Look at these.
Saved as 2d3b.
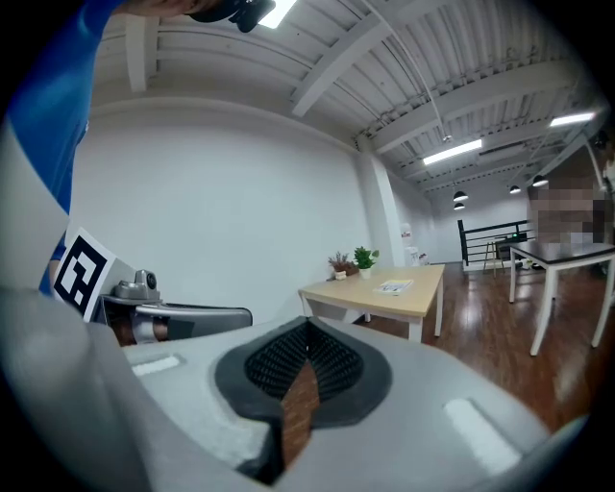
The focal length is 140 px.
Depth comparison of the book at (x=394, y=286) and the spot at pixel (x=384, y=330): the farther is the spot at pixel (x=384, y=330).
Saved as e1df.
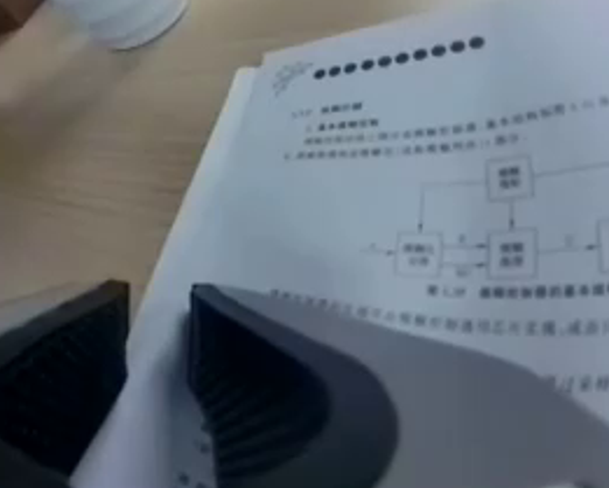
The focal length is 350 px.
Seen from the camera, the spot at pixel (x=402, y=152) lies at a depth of 13 centimeters.
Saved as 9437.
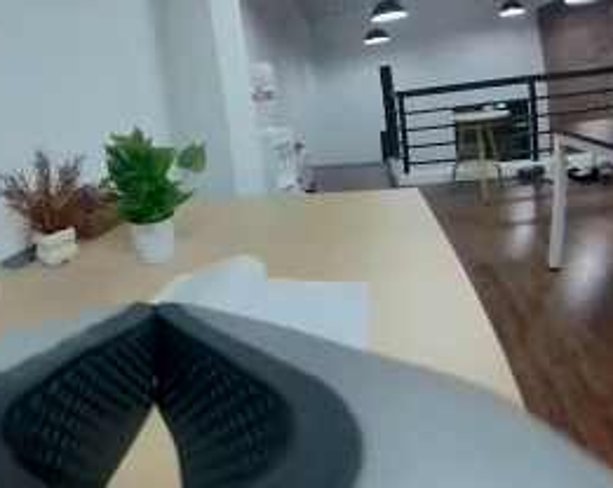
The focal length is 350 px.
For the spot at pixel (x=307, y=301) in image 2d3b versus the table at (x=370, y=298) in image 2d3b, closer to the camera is the table at (x=370, y=298) in image 2d3b.
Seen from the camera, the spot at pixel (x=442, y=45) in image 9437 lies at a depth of 528 centimeters.
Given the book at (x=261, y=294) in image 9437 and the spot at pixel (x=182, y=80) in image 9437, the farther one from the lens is the spot at pixel (x=182, y=80) in image 9437.
